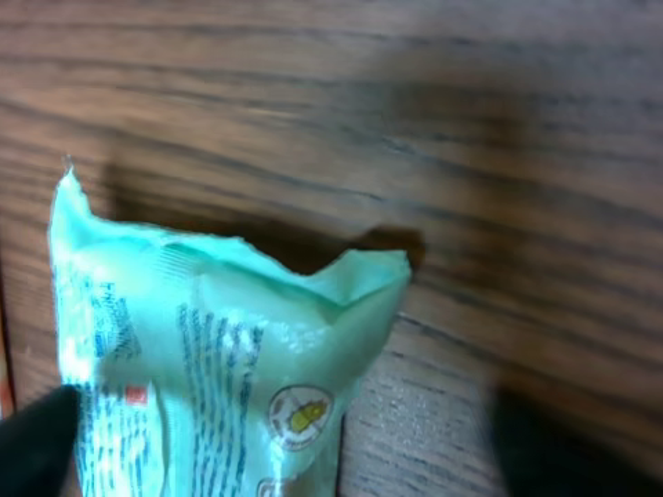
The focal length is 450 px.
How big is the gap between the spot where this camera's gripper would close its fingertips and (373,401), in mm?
23

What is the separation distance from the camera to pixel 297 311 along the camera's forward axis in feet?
0.255

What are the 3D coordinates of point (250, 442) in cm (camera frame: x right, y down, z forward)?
(-1.5, 3.7, 8.4)

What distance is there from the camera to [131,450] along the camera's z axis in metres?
0.097

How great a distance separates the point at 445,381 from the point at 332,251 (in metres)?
0.038

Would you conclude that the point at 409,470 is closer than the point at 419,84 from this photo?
No

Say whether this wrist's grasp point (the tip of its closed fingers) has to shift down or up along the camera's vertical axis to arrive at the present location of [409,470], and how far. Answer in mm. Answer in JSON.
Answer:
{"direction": "down", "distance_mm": 19}

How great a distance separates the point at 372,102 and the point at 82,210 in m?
0.065

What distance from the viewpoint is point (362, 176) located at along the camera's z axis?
0.311ft

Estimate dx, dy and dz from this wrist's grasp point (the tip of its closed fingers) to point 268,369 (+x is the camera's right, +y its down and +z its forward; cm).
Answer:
(-0.2, -1.3, -1.6)

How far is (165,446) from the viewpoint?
9.4 centimetres

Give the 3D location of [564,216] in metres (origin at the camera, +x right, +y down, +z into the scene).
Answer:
(0.043, -0.006, 0.088)

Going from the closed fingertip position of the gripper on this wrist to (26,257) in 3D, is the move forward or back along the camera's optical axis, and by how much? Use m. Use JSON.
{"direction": "forward", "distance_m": 0.028}

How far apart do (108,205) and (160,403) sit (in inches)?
2.10

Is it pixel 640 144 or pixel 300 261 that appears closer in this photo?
pixel 640 144

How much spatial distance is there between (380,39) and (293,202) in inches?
1.46

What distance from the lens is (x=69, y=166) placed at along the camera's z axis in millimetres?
111

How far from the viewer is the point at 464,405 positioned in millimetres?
102

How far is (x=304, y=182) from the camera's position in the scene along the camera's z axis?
0.321 ft

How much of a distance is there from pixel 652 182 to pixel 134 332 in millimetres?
100

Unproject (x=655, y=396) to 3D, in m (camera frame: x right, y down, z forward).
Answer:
(0.062, 0.029, 0.092)

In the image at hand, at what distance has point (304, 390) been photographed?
0.262 feet

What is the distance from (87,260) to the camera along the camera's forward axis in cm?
8.7
